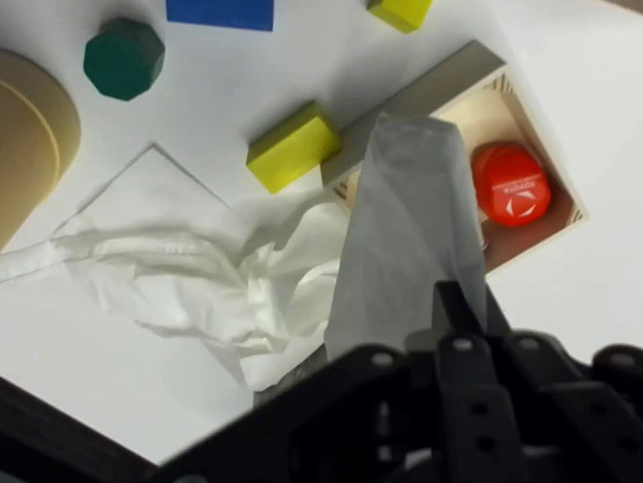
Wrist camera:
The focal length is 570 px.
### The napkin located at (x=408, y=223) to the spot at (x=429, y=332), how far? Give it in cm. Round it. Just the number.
3

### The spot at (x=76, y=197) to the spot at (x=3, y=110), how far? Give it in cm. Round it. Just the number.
11

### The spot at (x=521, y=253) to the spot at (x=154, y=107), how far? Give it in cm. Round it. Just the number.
27

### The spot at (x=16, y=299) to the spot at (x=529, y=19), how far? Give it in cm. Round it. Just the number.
43

